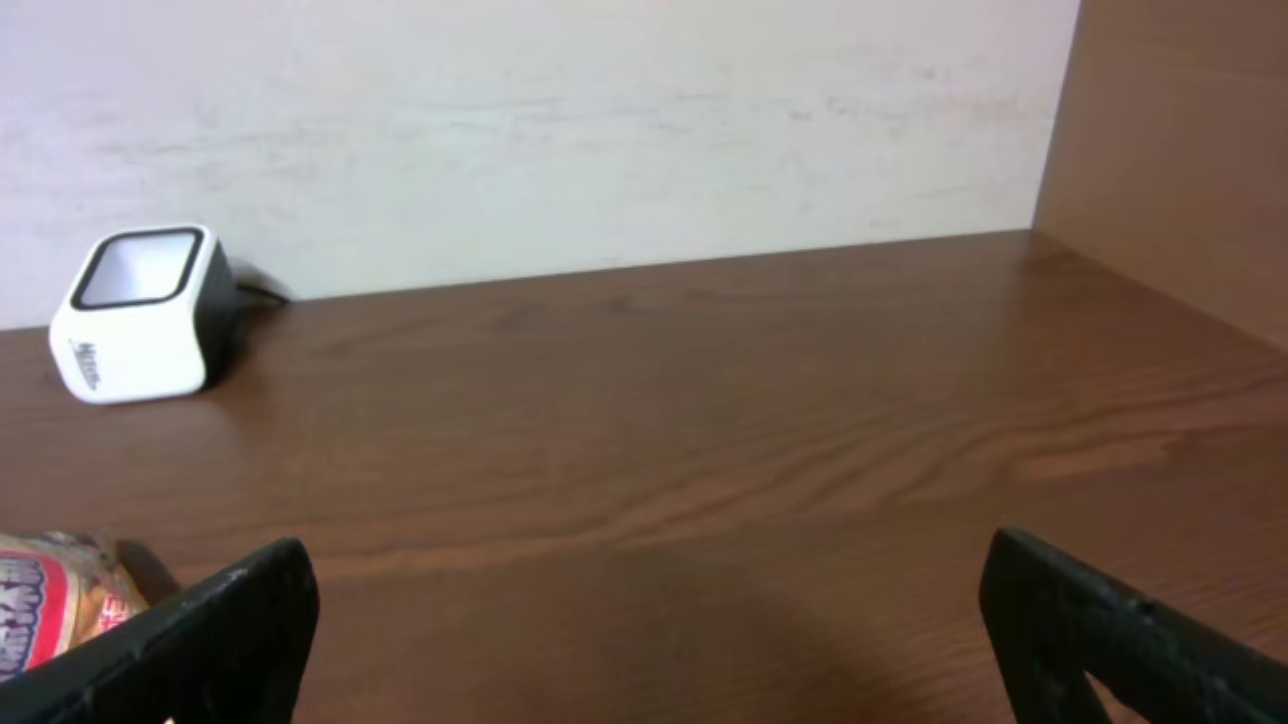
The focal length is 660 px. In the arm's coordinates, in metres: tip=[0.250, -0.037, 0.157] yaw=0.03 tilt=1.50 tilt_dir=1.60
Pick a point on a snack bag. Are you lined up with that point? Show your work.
Snack bag: pixel (69, 594)
Where the gripper would land if lowered vertically: below the image
Offset right in the image: about -0.223 m
Offset up in the image: about 0.106 m
Image right, in the arm's axes = (cos(yaw), sin(yaw)) = (cos(0.03), sin(0.03)) = (1.000, 0.030)
Image up, in the arm's axes = (-sin(yaw), cos(yaw)) = (-0.030, 1.000)
Move = offset right * image right + offset up * image up = -0.223 * (1.000, 0.030) + 0.106 * (-0.030, 1.000) = (-0.226, 0.099) m
Goal = tip + move = (0.250, -0.037) + (-0.226, 0.099) = (0.024, 0.062) m
Length of the move = sqrt((-0.226)^2 + 0.099^2) = 0.247 m
Lined up (within 0.02 m)? 0.247 >= 0.02, so no
